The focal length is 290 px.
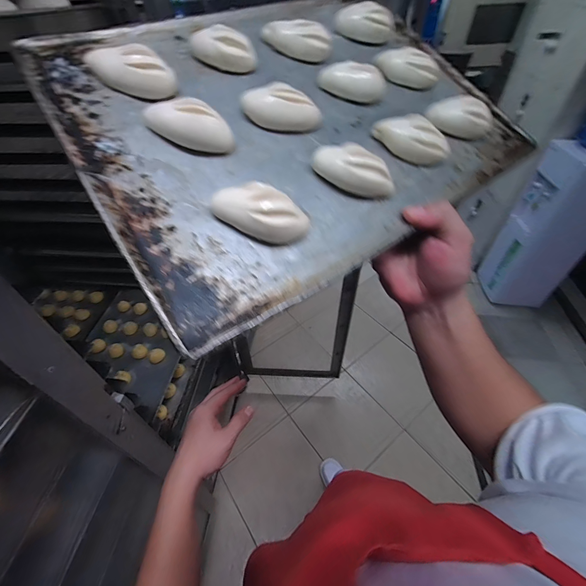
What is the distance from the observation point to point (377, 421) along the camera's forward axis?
1539mm

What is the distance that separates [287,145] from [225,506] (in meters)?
1.486

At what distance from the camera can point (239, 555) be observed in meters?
1.196

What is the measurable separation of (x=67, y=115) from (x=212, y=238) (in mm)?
164

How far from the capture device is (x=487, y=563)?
209 millimetres

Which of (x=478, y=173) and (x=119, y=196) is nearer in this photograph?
(x=119, y=196)

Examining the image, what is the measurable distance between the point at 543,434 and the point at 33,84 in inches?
21.60

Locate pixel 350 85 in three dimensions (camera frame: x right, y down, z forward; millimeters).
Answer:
(60, -220, 298)

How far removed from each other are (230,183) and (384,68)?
25.3cm

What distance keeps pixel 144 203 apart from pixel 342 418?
1.539 meters

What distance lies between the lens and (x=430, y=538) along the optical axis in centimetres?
24.6

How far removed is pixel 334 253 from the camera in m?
0.238

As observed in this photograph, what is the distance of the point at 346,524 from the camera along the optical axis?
349 mm

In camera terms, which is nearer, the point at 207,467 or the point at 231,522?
the point at 207,467

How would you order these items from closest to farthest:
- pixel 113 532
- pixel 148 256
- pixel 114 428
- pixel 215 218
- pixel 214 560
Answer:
pixel 148 256, pixel 215 218, pixel 114 428, pixel 113 532, pixel 214 560

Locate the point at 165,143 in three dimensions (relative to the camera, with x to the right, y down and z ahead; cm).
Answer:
(-11.1, -13.0, 24.2)

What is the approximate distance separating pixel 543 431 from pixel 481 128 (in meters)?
0.314

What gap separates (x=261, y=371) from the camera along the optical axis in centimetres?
156.9

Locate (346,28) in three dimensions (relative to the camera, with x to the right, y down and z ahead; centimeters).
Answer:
(6.7, -33.4, 35.1)

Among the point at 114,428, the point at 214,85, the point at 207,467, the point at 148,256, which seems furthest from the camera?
the point at 114,428

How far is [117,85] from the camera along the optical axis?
0.245 m

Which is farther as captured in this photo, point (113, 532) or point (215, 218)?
point (113, 532)

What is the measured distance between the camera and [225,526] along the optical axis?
125.4 cm
